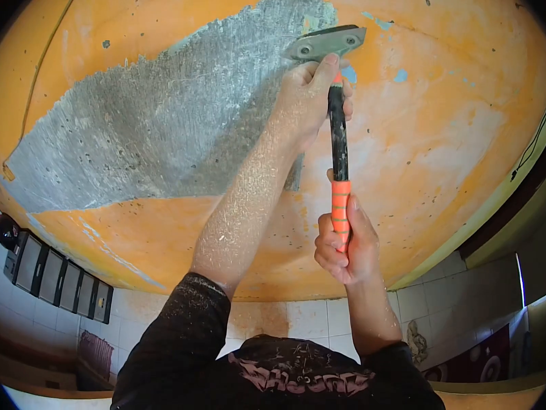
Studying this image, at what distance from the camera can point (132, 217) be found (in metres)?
0.56

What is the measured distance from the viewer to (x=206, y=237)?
0.28 metres

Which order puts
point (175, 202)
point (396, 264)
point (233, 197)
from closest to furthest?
point (233, 197) → point (175, 202) → point (396, 264)

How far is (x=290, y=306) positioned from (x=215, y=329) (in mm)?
1369

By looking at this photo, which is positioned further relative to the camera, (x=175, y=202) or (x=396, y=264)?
(x=396, y=264)

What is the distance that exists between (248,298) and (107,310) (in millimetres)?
1458

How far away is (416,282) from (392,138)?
1660 mm

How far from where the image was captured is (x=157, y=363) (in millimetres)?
164

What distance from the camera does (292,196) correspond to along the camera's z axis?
19.47 inches

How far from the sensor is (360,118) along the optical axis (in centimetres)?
31.8

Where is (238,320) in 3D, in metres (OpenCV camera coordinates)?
(-0.262, 0.863, 1.387)

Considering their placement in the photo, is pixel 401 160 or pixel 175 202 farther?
pixel 175 202

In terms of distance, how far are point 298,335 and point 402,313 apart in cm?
86.0

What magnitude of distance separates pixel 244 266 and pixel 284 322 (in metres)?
1.32

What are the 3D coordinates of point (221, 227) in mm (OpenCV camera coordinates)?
(-68, 29, 271)

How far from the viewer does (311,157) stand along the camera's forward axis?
1.302ft

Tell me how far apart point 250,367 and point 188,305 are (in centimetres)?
12.1

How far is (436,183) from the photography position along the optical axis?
446 mm

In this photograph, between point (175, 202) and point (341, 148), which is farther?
point (175, 202)

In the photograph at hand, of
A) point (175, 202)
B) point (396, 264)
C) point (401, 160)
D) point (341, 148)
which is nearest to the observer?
point (341, 148)

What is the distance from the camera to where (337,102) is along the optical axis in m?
0.22

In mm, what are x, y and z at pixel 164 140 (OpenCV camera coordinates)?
(-204, -122, 345)

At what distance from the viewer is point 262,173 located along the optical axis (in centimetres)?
24.0
